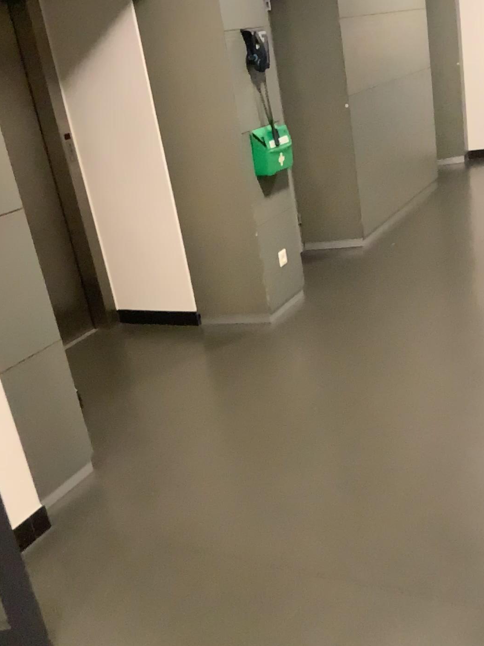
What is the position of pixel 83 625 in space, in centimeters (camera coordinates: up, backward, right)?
(-88, -215, -46)

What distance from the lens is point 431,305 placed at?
4.20 m

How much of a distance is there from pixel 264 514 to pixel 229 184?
2.18 m

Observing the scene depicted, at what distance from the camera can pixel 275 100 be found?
4.40m

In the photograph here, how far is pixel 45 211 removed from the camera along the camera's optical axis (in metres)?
4.56

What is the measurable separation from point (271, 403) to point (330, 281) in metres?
1.77

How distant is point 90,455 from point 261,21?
260cm

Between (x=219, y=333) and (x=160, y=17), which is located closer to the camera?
(x=160, y=17)

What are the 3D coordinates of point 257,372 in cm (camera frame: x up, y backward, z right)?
(-25, -374, 8)

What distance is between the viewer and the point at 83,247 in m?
4.69

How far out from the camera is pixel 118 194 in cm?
450

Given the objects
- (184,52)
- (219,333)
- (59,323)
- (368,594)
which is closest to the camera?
(368,594)

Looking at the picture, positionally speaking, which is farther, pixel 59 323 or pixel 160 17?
pixel 59 323

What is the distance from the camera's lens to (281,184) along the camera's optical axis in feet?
14.6

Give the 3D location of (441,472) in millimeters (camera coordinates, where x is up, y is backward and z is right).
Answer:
(-526, -2584, 702)

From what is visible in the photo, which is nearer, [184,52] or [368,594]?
[368,594]

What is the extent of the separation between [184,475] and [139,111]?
2.23 metres

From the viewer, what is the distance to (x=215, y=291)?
444 cm

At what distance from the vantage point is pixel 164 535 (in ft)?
8.24

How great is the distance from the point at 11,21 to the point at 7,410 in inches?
102

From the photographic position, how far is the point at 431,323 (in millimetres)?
3946

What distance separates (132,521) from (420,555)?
1027mm

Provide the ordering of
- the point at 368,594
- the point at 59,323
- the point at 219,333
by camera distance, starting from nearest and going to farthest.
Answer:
the point at 368,594
the point at 219,333
the point at 59,323
